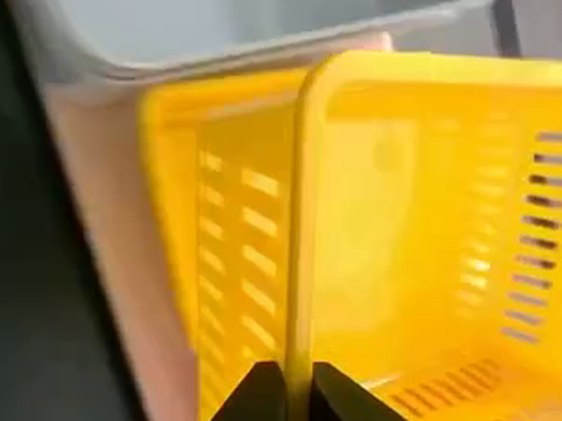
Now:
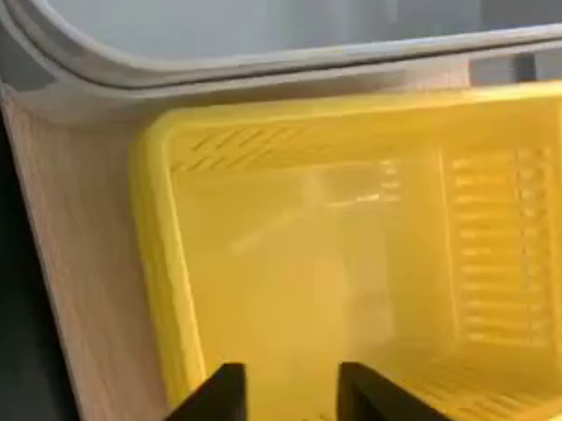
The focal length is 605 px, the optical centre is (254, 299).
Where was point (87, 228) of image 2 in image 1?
[111, 177]
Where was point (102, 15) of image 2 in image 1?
[109, 28]
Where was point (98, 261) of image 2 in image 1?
[120, 199]
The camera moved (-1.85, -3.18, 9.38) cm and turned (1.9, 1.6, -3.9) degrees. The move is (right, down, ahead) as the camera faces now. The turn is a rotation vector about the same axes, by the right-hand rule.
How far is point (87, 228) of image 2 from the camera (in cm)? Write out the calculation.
Same point in image 1: (111, 177)
Lens distortion: small
Without the rotation = (111, 177) rotated by (-1.9, -1.6, 3.9) degrees = (102, 187)
Shift in y = 187 - 228 = -41 px
Pixels from centre = 187 - 299 = -112 px
Depth = (focal length * move down - pixels from centre * move ahead) / shift = (605 * (-3.18) - (-112) * 9.38) / (-41) = (-1923.9 - (-1050.56)) / (-41) = -873.34 / (-41) = 21.3 cm
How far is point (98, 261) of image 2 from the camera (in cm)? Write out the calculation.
Same point in image 1: (120, 199)
Lens distortion: small
Without the rotation = (120, 199) rotated by (-1.9, -1.6, 3.9) degrees = (109, 209)
Shift in y = 209 - 261 = -52 px
Pixels from centre = 209 - 299 = -90 px
Depth = (focal length * move down - pixels from centre * move ahead) / shift = (605 * (-3.18) - (-90) * 9.38) / (-52) = (-1923.9 - (-844.2)) / (-52) = -1079.7 / (-52) = 20.8 cm
